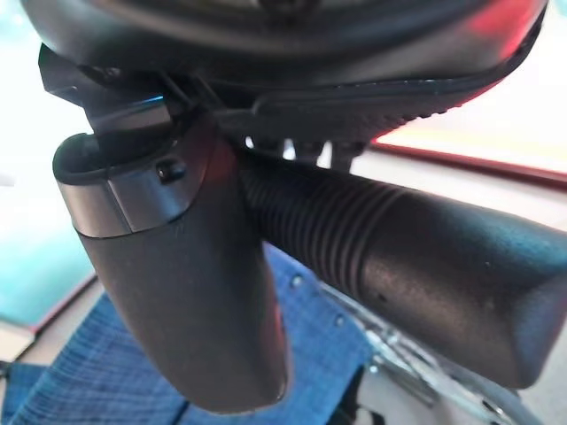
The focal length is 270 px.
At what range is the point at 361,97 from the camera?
0.055 metres

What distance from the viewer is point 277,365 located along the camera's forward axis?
97mm

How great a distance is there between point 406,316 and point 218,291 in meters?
0.049

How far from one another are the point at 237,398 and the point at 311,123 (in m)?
0.098

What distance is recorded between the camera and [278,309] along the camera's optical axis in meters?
0.102

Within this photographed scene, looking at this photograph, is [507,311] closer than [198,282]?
Yes

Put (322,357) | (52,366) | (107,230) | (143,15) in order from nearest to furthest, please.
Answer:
(143,15) < (107,230) < (52,366) < (322,357)

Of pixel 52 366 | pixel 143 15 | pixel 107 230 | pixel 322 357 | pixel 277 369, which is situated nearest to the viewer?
pixel 143 15

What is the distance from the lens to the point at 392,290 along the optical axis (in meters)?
0.060

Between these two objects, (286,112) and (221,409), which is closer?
(286,112)

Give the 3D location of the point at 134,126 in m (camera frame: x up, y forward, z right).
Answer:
(0.022, 0.062, -0.035)

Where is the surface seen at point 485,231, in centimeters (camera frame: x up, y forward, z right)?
(-0.2, 5.5, 4.2)

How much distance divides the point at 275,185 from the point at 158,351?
0.218ft

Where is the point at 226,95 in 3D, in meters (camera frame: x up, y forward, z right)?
(0.029, 0.060, -0.013)

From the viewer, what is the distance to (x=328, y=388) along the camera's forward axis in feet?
1.380

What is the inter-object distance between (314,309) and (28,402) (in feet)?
0.875

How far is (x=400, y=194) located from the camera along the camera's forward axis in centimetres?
6.4

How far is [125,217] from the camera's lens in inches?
2.56

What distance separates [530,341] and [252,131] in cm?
7.4

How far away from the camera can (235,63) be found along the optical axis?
0.052 m

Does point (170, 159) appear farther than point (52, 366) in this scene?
No

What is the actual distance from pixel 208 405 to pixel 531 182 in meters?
0.699

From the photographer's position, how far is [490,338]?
0.163ft
